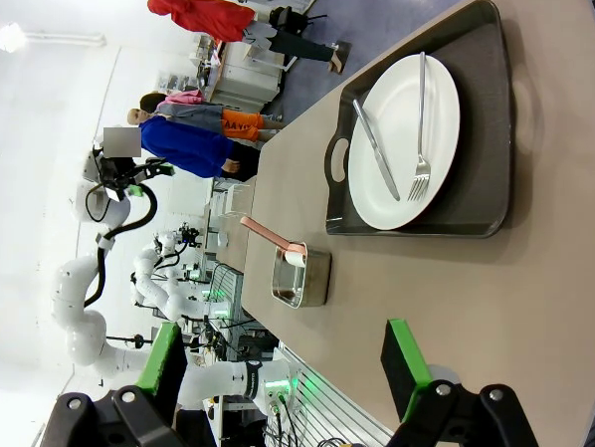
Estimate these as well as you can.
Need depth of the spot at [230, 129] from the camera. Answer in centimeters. 312.5 cm.
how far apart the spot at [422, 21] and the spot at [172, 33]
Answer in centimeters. 366.0 cm.
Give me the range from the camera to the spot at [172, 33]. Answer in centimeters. 419.2 cm.
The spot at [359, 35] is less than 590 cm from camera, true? Yes.
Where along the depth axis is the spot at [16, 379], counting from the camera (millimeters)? 3536 mm.
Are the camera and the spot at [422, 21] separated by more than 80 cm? Yes.
